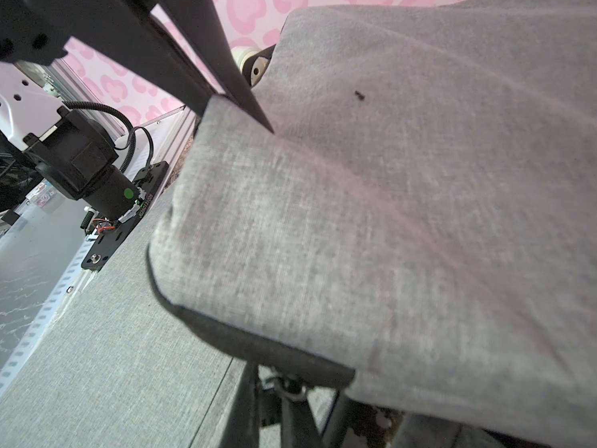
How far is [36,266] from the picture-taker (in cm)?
41.4

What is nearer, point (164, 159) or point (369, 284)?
point (369, 284)

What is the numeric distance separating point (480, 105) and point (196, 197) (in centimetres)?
13.9

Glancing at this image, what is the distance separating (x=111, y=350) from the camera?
0.208 metres

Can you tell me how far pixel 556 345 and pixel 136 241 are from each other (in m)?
0.328

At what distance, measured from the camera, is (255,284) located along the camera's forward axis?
6.5 cm

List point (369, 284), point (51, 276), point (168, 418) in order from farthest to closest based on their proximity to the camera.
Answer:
point (51, 276) → point (168, 418) → point (369, 284)

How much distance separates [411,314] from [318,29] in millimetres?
204

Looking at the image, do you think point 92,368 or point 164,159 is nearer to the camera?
point 92,368

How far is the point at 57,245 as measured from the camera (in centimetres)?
43.0

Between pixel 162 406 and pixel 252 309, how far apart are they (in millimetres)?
162

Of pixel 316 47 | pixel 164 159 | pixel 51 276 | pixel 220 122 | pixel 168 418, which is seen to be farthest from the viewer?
pixel 164 159

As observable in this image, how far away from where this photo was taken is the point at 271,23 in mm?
486

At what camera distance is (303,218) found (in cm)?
7.2

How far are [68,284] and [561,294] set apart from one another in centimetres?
47.9

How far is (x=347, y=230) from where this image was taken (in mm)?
72

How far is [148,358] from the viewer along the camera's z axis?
19.2cm

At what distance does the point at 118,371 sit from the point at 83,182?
9.48 inches

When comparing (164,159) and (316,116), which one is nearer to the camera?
(316,116)

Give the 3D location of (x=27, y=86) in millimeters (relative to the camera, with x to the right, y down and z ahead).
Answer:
(-302, -144, 263)

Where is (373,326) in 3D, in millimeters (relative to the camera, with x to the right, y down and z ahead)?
(16, 21, 63)

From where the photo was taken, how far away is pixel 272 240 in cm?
6.9

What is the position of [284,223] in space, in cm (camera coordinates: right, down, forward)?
(-0.4, 0.0, 7.1)
